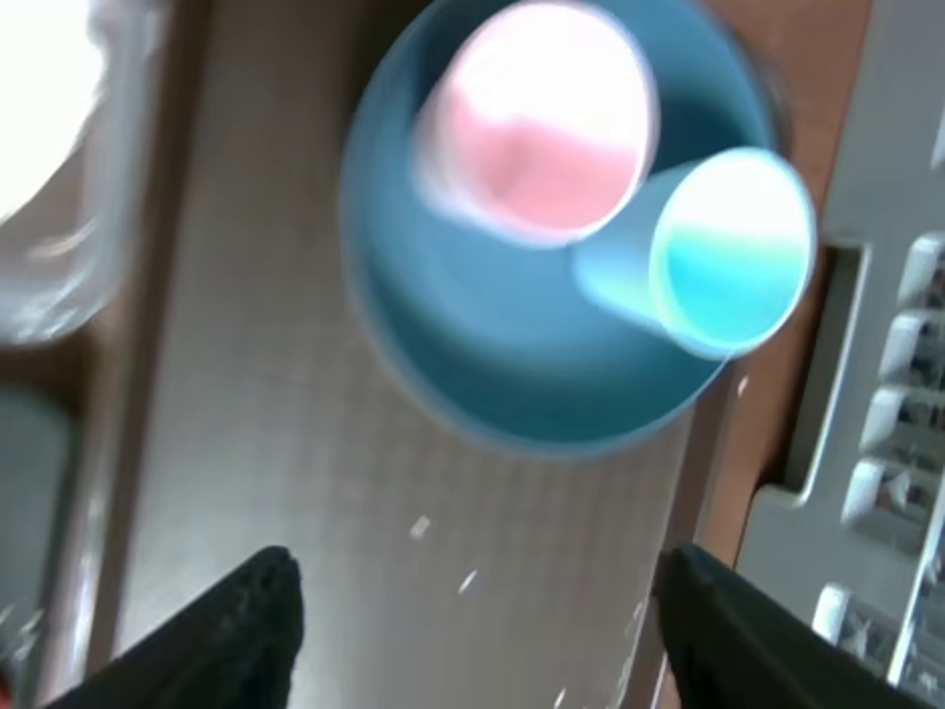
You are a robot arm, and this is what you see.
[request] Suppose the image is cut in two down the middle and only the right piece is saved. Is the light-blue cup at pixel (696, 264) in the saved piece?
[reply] yes
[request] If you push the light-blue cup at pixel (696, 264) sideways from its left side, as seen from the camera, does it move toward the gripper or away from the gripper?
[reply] away from the gripper
